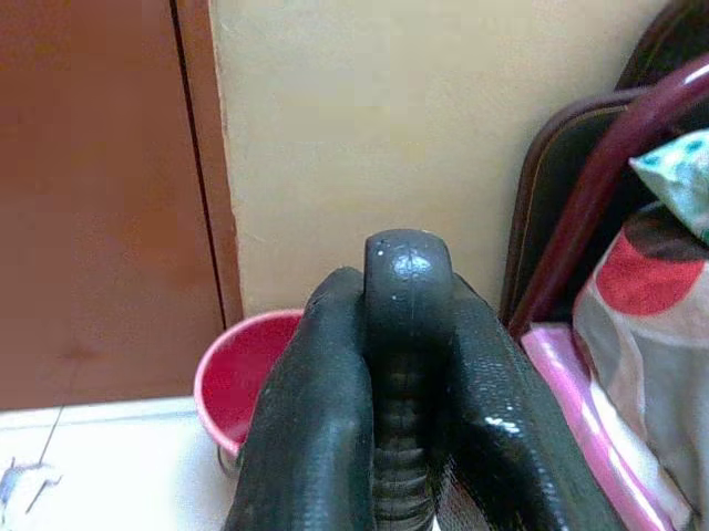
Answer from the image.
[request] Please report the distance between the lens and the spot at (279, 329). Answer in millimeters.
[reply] The spot at (279, 329) sits about 753 millimeters away.
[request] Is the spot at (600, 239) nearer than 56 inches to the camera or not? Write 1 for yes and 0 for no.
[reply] 1
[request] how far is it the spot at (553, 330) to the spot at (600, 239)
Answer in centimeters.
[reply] The distance is about 15.0 centimeters.
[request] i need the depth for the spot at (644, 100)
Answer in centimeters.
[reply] It's 51.4 centimeters away.
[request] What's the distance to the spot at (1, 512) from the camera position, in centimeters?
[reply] 74.5 centimeters.
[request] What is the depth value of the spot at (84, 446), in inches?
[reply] Looks like 32.8 inches.
